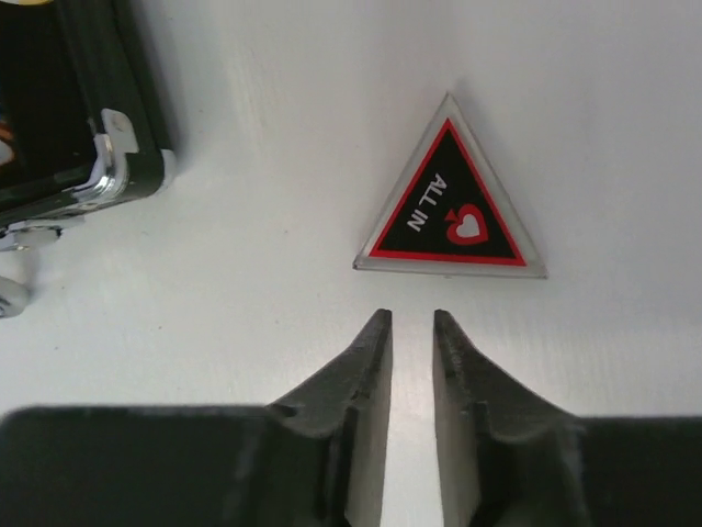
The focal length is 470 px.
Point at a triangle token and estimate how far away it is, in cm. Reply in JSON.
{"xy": [450, 231], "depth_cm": 16.7}
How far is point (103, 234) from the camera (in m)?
0.208
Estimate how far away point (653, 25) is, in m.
0.144
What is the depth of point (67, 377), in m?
0.229
